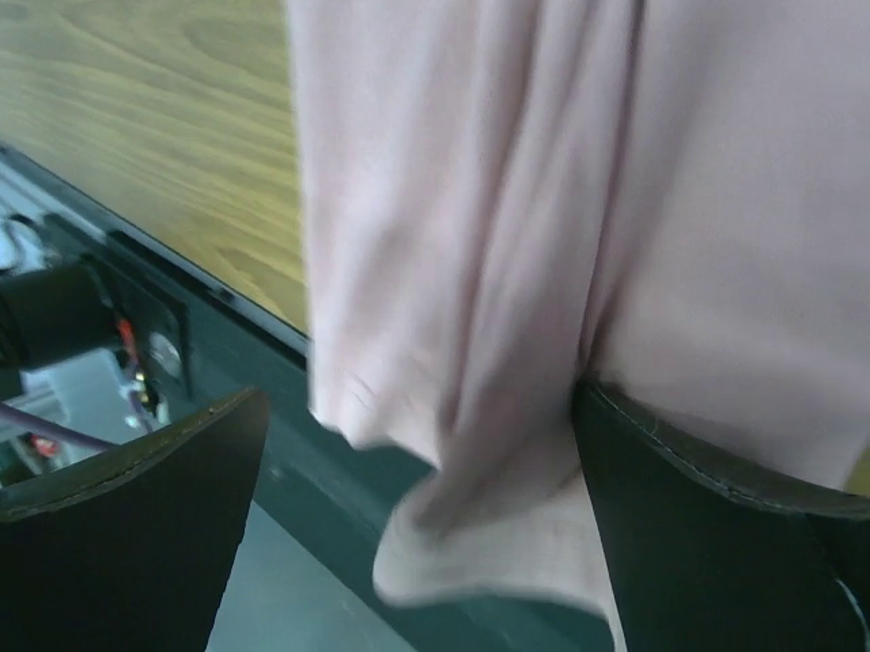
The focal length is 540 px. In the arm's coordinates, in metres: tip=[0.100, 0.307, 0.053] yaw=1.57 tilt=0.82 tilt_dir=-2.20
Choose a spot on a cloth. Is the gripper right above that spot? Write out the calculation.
Cloth: at (558, 190)
Where the gripper would land: (431, 391)
Error right in the image: about 0.030 m
Error up in the image: about 0.057 m
Image right, in the arm's axes = (cos(yaw), sin(yaw)) = (cos(1.57), sin(1.57)) = (0.001, 1.000)
Image up, in the arm's axes = (-sin(yaw), cos(yaw)) = (-1.000, 0.001)
Move = error right * image right + error up * image up = 0.030 * (0.001, 1.000) + 0.057 * (-1.000, 0.001) = (-0.057, 0.030) m
Goal = tip + move = (0.100, 0.307) + (-0.057, 0.030) = (0.043, 0.337) m
Length of the move = sqrt((-0.057)^2 + 0.030^2) = 0.064 m
Lined up (within 0.02 m)? 0.064 >= 0.02, so no
